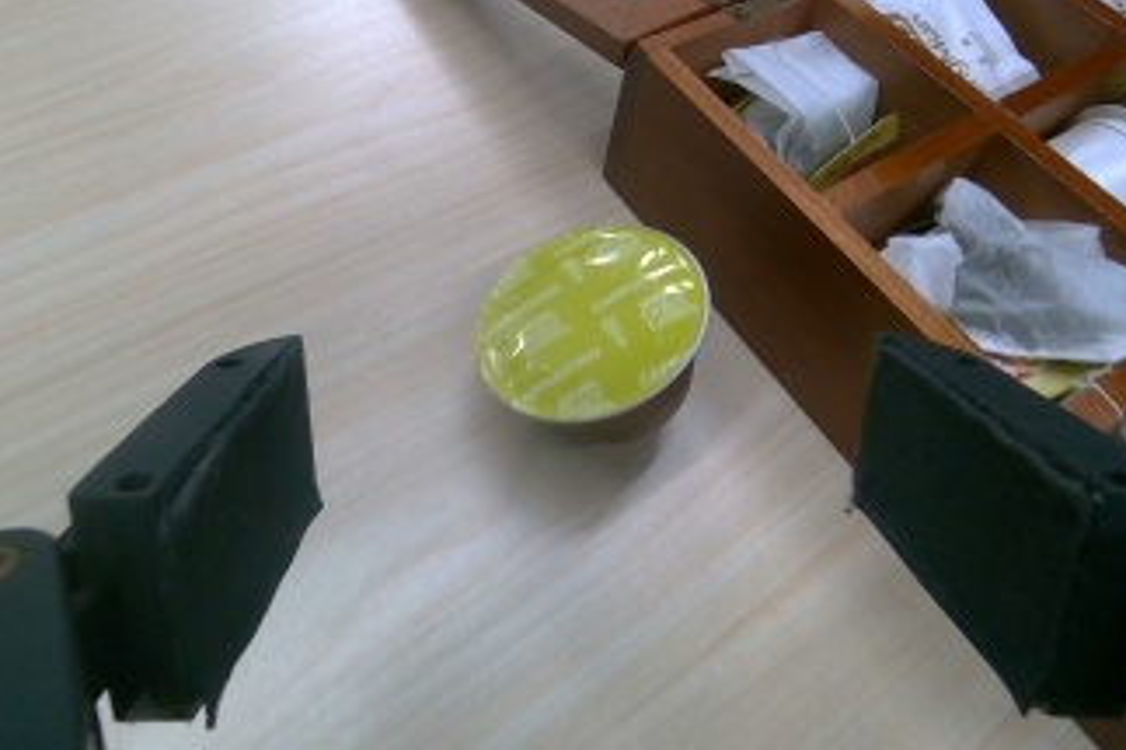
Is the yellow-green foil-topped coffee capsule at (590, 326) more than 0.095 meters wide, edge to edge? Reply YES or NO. NO
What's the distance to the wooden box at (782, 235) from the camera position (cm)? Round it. 18 centimeters
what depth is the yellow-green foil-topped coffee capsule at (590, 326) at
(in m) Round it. 0.17 meters
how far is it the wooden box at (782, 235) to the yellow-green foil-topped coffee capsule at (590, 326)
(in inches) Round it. 2 inches
